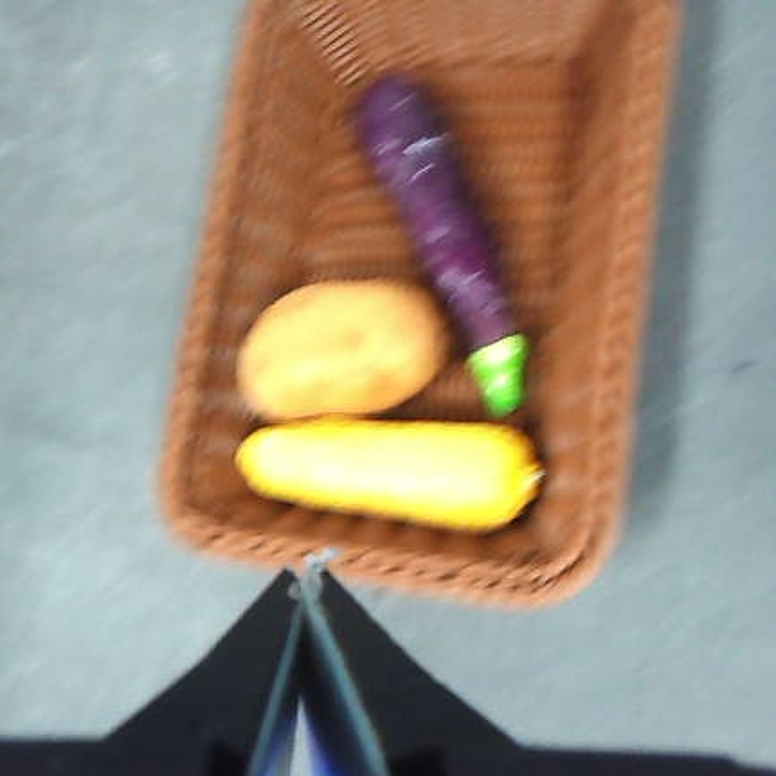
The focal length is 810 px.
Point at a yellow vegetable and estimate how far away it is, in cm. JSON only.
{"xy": [451, 476], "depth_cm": 33.7}
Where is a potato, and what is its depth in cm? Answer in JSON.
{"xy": [339, 346], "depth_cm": 34.3}
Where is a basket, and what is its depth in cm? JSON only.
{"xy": [550, 89], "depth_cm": 40.4}
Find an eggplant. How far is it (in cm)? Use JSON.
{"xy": [402, 134], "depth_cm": 36.9}
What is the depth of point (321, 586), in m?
0.121
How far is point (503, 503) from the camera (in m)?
0.333
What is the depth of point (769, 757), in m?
0.329
